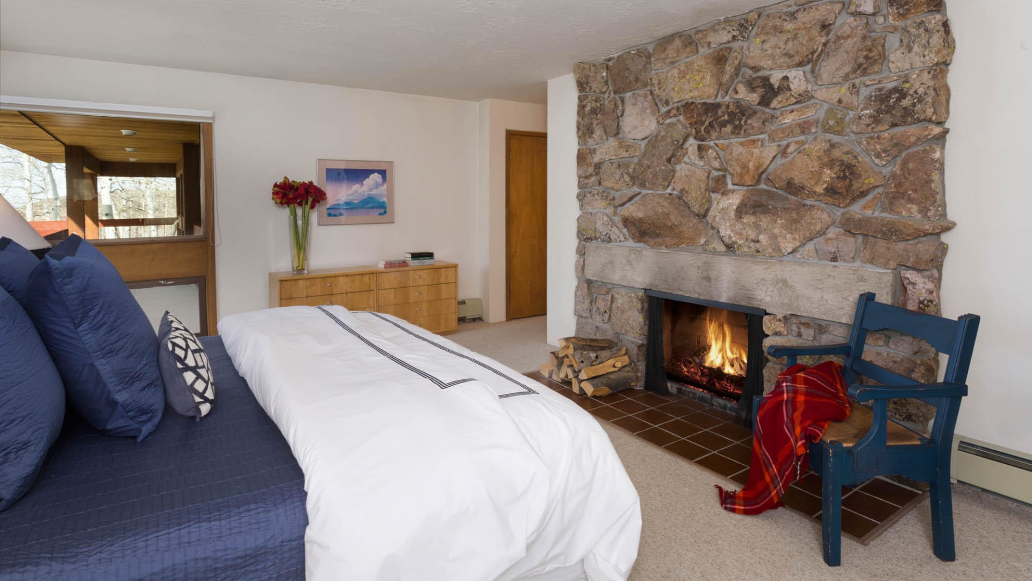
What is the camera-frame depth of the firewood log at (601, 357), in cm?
407.0
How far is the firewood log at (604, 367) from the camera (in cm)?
403.1
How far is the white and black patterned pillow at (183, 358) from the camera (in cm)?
178.7
